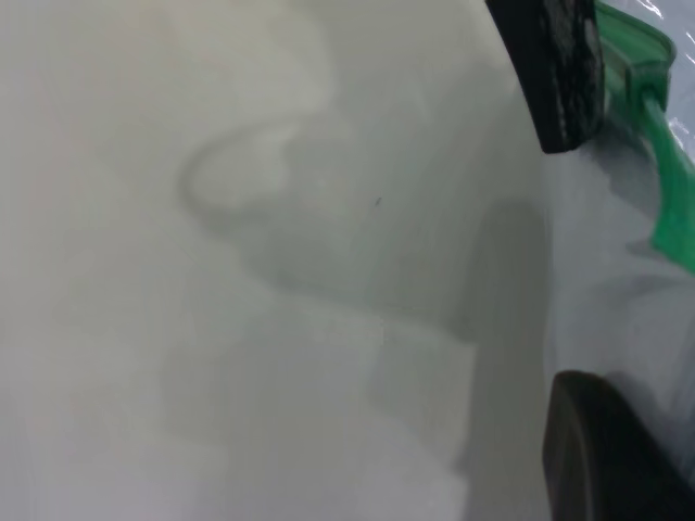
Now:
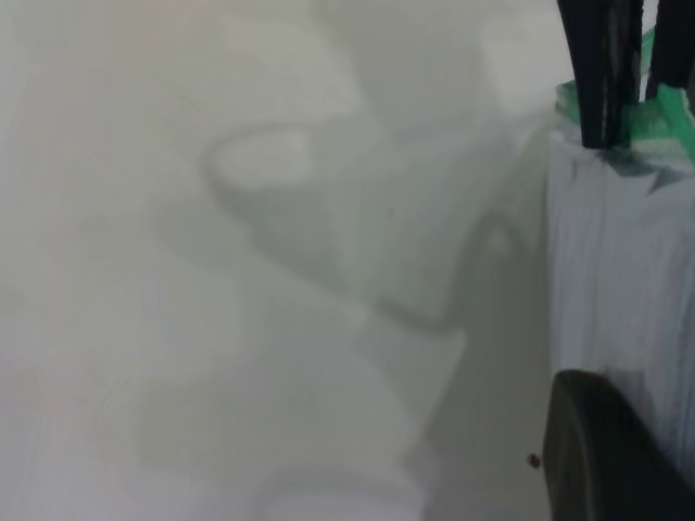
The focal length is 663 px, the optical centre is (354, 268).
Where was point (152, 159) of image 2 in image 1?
[117, 190]
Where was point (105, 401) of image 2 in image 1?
[105, 462]
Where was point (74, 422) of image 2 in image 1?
[77, 490]
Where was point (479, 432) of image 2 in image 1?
[500, 441]
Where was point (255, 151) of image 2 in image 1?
[224, 163]
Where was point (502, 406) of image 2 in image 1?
[521, 408]
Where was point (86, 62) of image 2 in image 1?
[34, 94]
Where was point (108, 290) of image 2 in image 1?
[91, 342]
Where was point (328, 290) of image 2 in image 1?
[320, 306]
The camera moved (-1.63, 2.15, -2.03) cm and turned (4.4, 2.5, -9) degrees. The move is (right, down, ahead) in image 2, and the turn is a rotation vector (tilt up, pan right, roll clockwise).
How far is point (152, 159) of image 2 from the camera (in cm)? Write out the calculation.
In image 1: (117, 190)
Lens distortion: small
Corrected for the turn = (117, 190) rotated by (-4.4, -2.5, 9) degrees = (97, 202)
Parallax in x = 97 - 152 = -55 px
Pixels from centre = 97 - 354 = -257 px
Depth = (focal length * move right - pixels from centre * move ahead) / parallax = (663 * (-1.63) - (-257) * (-2.03)) / (-55) = (-1080.69 - 521.71) / (-55) = -1602.4 / (-55) = 29.1 cm
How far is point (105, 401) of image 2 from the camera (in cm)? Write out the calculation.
In image 1: (105, 462)
Lens distortion: small
Corrected for the turn = (105, 462) rotated by (-4.4, -2.5, 9) degrees = (32, 477)
Parallax in y = 477 - 401 = 76 px
Pixels from centre = 477 - 268 = 209 px
Depth = (focal length * move down - pixels from centre * move ahead) / parallax = (663 * 2.15 - 209 * (-2.03)) / 76 = (1425.45 - (-424.27)) / 76 = 1849.72 / 76 = 24.3 cm
